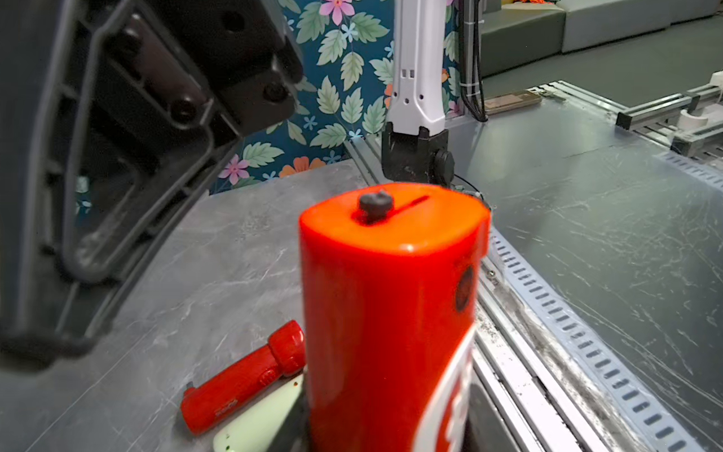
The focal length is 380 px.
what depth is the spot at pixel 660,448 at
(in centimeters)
I'd say 29.4cm.
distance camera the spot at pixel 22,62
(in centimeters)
It's 8.5cm away.
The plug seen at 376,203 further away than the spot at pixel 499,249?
No.
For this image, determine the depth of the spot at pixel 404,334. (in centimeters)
It's roughly 6.3cm from the lens.
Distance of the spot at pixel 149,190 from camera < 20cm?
Yes.
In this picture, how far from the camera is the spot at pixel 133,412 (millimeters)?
It's 406mm away.
